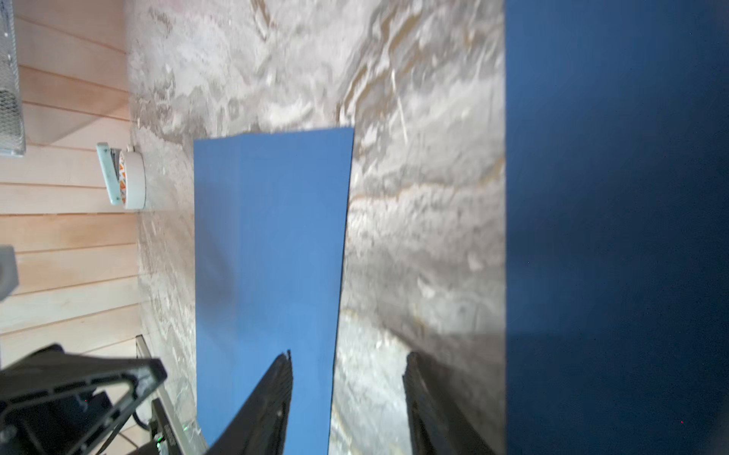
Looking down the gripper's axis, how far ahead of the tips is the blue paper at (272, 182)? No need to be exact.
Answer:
9 centimeters
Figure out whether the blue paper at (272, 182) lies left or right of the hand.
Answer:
left
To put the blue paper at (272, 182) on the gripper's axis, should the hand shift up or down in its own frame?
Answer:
up
